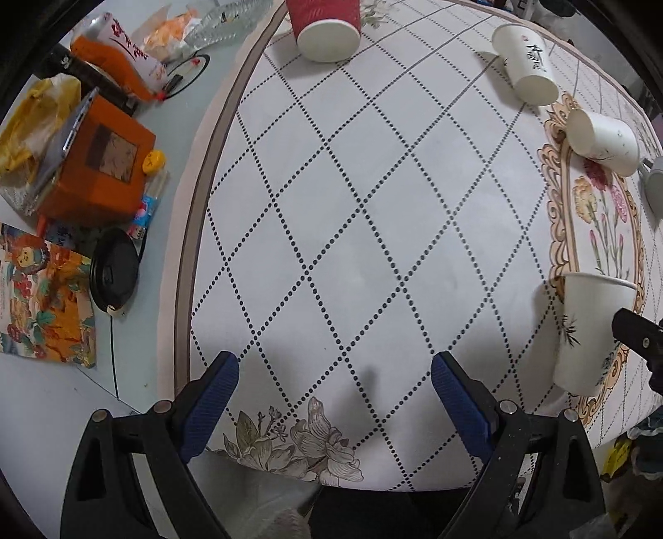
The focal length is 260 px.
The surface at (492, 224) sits 0.17 m from the camera.
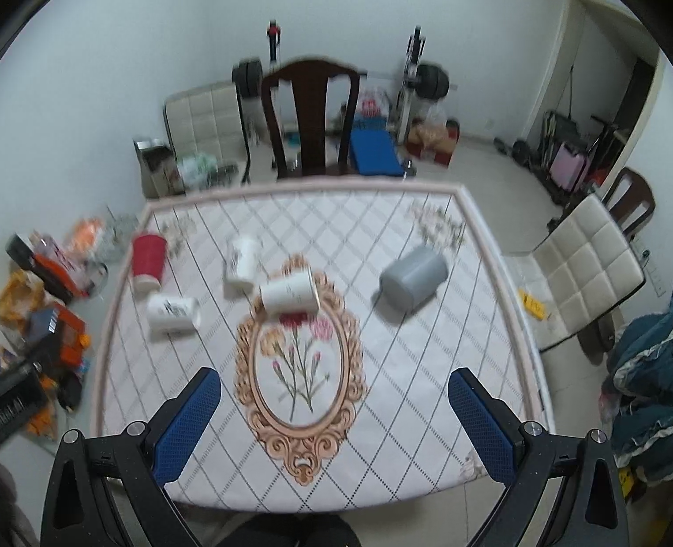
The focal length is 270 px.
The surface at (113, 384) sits 0.37 m from the camera.
